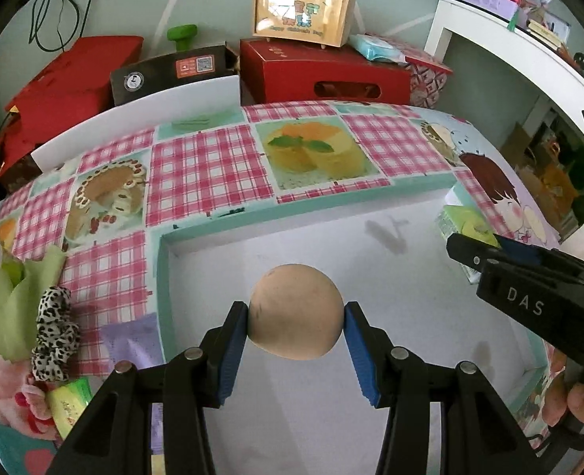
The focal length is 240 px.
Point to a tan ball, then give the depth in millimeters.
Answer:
(295, 311), 108 millimeters

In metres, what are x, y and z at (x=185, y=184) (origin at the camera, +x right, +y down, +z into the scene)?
(-0.105, -0.053, 0.219)

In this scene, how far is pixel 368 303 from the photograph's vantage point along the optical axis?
16.9 centimetres

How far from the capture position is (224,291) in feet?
0.544

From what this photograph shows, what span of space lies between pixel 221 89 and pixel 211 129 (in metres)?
0.099

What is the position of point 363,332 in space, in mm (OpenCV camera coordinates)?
(29, 38, 90)

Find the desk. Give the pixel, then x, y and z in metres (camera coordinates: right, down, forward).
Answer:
(211, 164), at (-0.083, -0.076, 0.235)

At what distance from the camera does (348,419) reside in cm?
12.4

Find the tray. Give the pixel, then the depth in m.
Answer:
(164, 275), 0.147 m

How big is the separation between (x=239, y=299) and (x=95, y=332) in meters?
0.130

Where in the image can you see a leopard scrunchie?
(53, 330)

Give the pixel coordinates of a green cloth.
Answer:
[22, 290]

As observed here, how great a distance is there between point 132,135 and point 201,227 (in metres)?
0.224

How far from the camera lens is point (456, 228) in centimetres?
14.8

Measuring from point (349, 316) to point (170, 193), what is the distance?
0.197m

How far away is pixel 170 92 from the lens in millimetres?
278

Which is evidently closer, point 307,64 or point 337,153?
point 337,153

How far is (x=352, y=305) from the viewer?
111 mm

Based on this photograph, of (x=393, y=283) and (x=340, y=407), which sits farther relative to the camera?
(x=393, y=283)

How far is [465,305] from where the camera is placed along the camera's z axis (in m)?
0.171

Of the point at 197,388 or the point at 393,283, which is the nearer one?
the point at 197,388

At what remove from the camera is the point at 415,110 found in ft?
1.167
